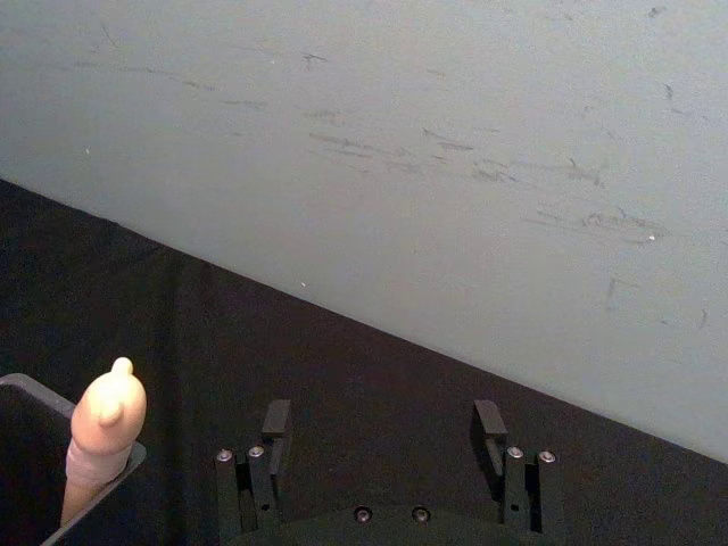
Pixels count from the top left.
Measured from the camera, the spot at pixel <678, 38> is 26 centimeters away.
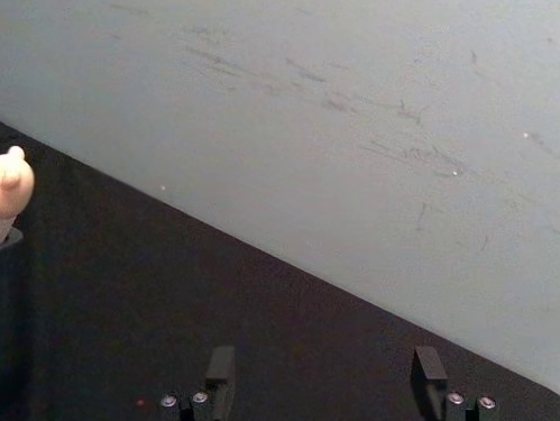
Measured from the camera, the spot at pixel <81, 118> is 49 centimeters away.
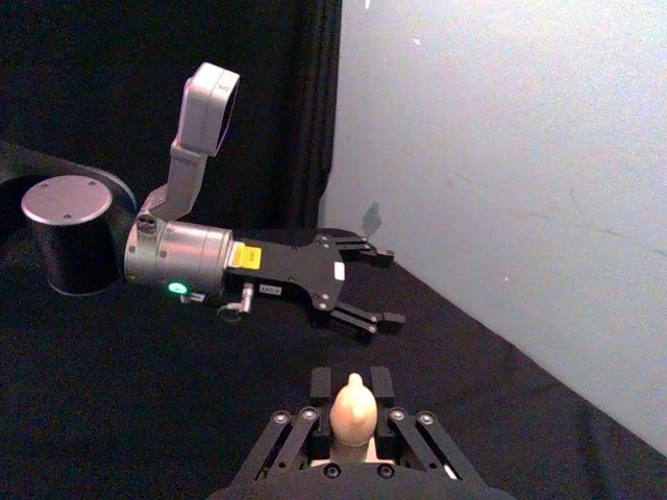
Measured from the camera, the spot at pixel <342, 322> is 32 centimeters away.
